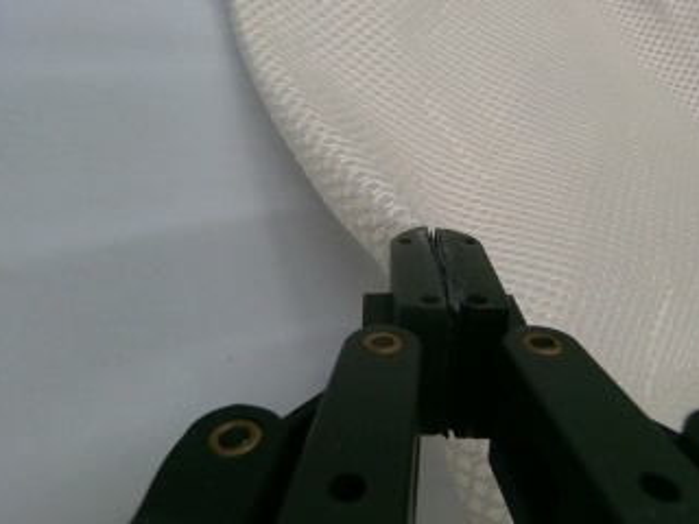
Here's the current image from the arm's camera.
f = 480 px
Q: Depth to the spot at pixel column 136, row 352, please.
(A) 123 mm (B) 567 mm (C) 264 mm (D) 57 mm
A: A
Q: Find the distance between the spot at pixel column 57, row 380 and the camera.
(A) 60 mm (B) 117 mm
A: B
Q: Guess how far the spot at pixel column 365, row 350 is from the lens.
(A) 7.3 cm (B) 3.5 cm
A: A
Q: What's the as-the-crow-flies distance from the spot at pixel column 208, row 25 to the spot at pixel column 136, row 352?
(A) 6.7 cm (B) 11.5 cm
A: B
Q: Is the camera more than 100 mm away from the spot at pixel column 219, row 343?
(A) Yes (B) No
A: A
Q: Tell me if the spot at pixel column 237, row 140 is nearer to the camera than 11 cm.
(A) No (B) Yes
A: A
